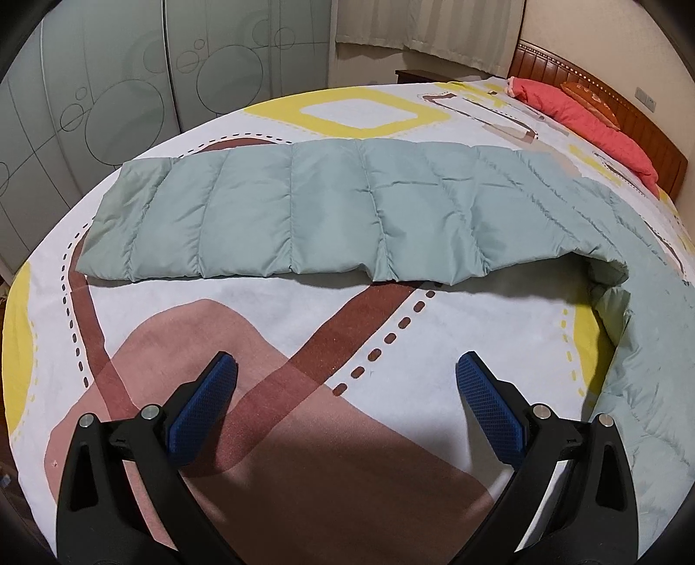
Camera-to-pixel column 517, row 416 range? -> 6.2 centimetres
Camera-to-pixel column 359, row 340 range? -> 11.7 centimetres
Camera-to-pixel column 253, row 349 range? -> 11.0 centimetres
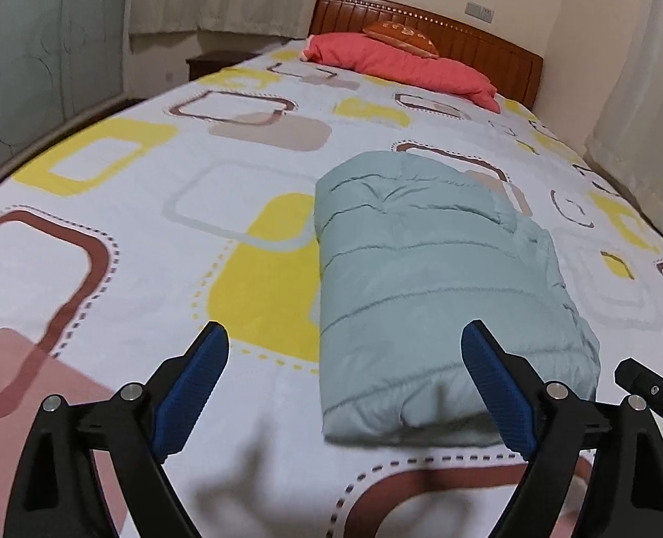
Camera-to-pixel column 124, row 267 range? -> 24.6 centimetres
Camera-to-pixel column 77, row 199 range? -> 28.9 centimetres
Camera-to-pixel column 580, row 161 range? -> 93.2 centimetres
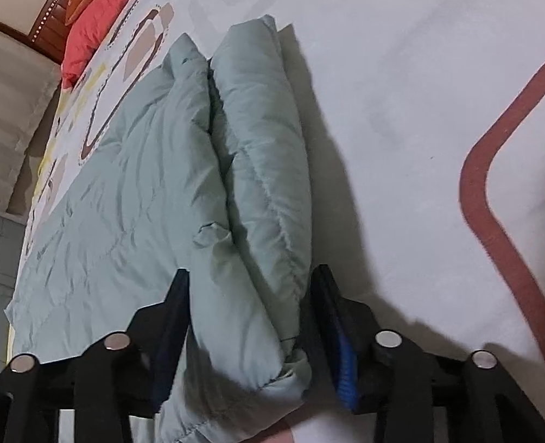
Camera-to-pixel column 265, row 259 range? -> 10.7 centimetres
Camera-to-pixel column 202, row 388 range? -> 10.3 centimetres
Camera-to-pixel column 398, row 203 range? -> 11.0 centimetres
